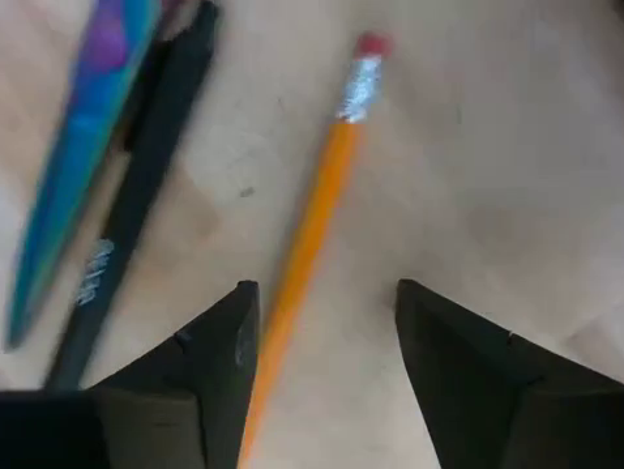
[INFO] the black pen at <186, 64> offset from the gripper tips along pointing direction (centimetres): 0.9
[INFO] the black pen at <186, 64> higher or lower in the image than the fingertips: higher
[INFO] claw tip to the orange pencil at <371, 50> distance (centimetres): 6.2
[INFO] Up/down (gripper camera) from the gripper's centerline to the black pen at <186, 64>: up
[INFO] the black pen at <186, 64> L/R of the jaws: left
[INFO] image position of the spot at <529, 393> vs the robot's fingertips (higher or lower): lower
